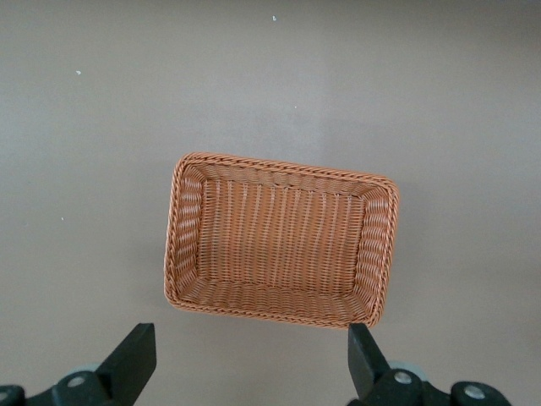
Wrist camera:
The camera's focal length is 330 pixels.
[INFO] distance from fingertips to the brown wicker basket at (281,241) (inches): 15
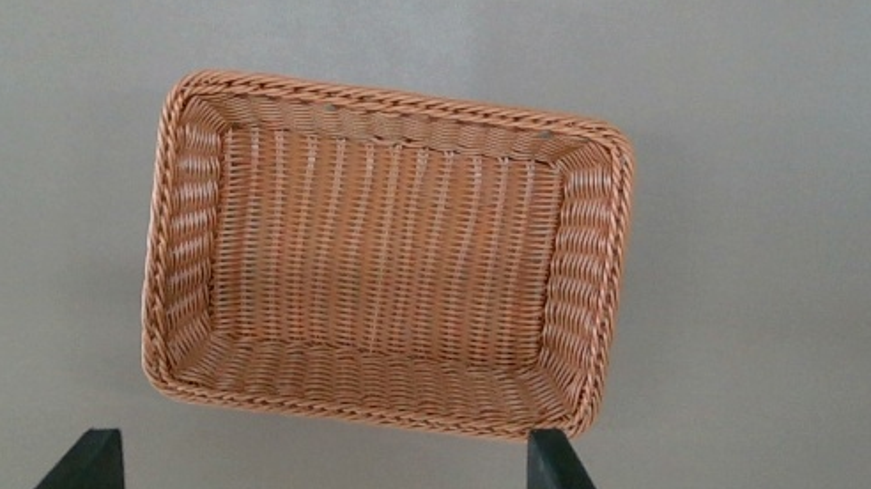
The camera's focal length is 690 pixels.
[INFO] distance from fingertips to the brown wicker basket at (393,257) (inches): 15
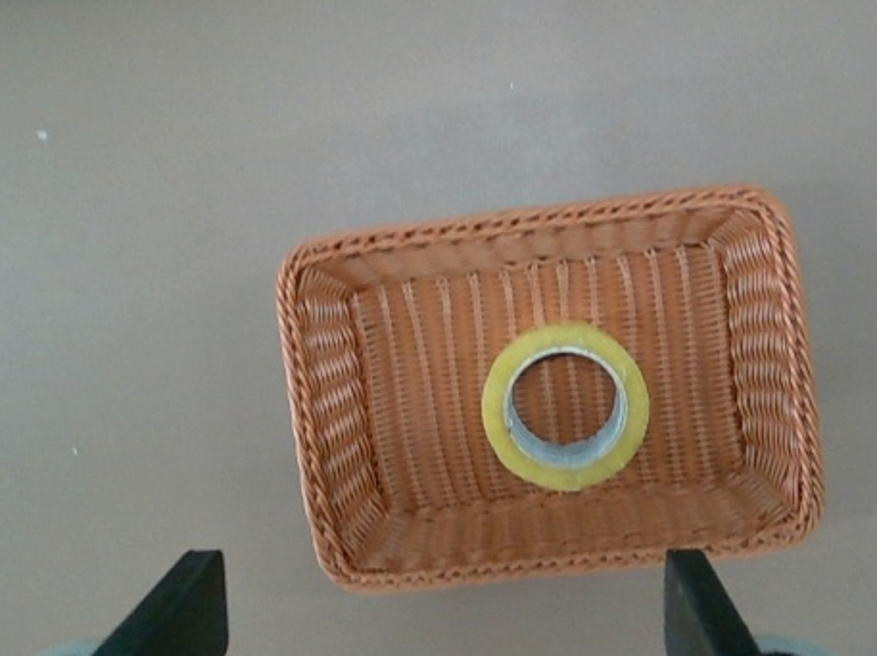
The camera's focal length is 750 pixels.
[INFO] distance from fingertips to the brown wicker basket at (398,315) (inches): 16
